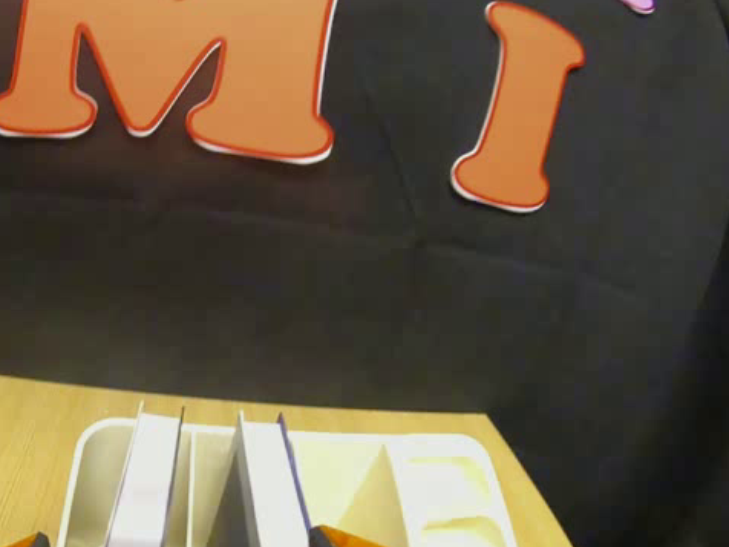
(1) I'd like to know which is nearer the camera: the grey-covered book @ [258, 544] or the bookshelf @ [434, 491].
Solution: the grey-covered book
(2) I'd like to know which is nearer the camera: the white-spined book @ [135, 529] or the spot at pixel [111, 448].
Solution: the white-spined book @ [135, 529]
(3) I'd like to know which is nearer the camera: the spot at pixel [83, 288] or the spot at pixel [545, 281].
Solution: the spot at pixel [83, 288]
